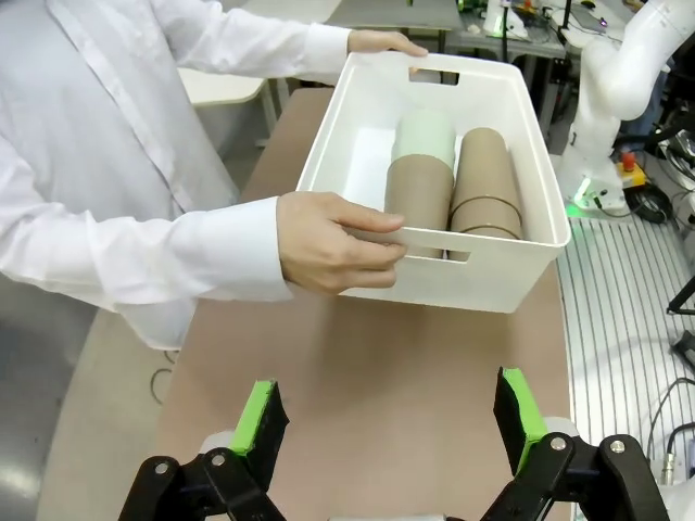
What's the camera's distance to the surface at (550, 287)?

23.6 inches

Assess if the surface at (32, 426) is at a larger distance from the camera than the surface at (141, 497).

Yes

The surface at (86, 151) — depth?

16.0 inches

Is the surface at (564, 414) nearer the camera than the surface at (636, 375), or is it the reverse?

The surface at (564, 414)

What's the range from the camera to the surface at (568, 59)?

63.0 inches

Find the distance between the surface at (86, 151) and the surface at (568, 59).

82.7 inches

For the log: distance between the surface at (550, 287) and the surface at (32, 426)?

84.3 inches

